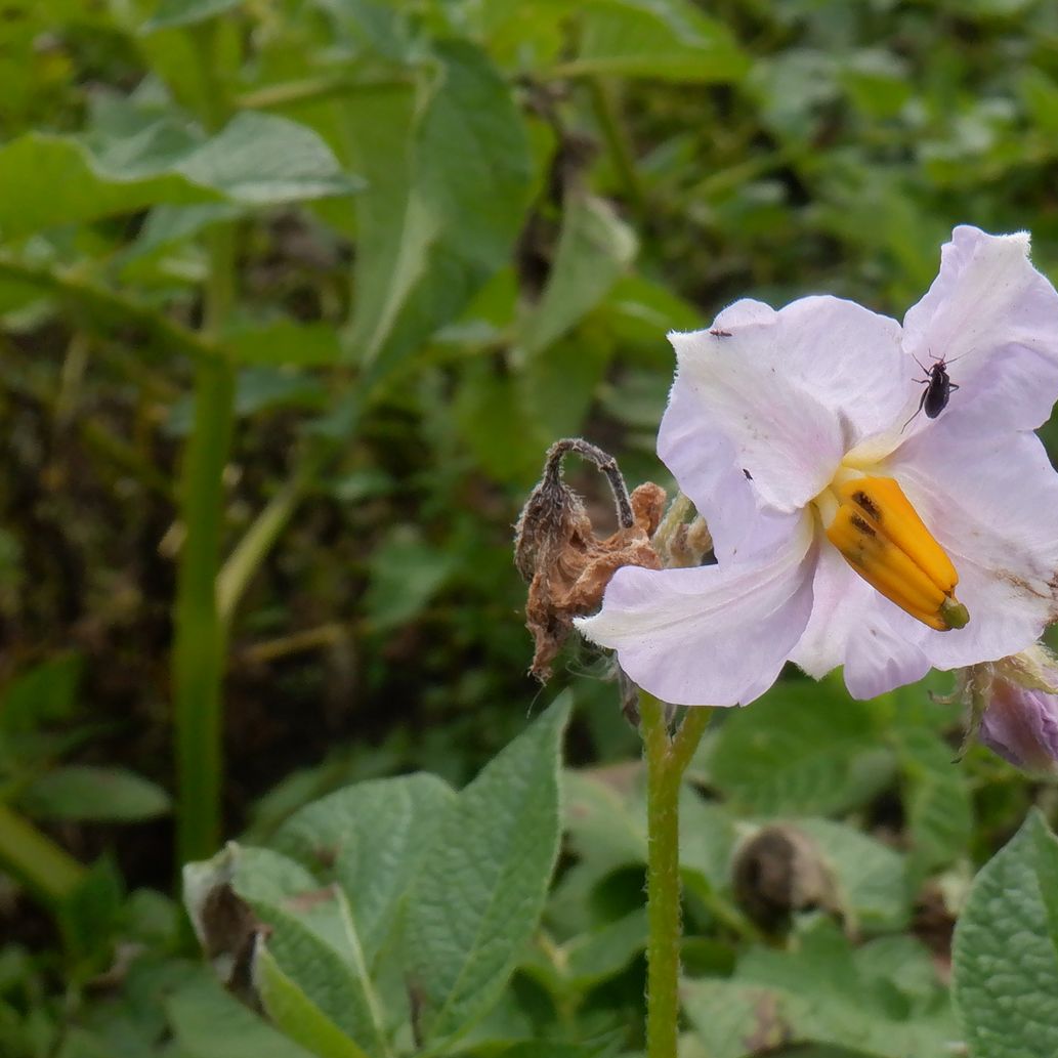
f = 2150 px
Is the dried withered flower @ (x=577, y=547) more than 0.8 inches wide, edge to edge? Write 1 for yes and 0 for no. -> 0
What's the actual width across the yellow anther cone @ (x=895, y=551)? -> around 0.2 inches
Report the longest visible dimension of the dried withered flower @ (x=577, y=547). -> around 0.6 inches
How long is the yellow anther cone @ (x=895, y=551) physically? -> around 0.4 inches
